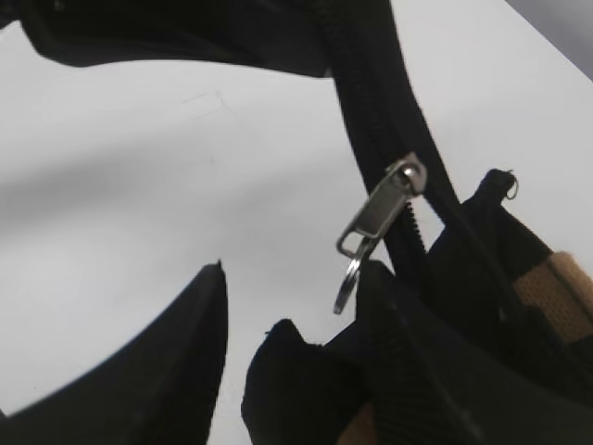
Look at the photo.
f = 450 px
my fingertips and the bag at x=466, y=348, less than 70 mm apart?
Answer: yes
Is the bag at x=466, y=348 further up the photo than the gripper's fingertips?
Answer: no
